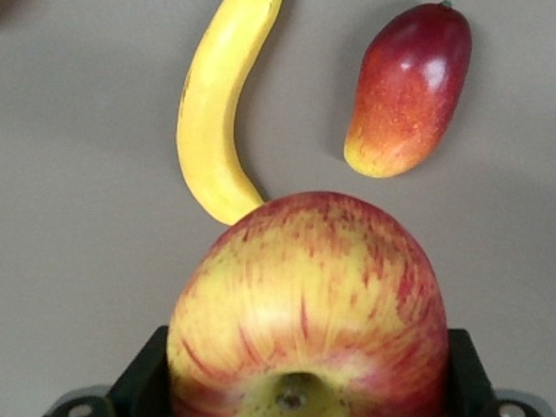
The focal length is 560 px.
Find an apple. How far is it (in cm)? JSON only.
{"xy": [308, 346], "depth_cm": 11.8}
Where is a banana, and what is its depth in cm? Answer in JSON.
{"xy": [234, 37], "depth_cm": 36.6}
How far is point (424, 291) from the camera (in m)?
0.130
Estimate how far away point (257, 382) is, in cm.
12.3
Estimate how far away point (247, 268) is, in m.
0.124
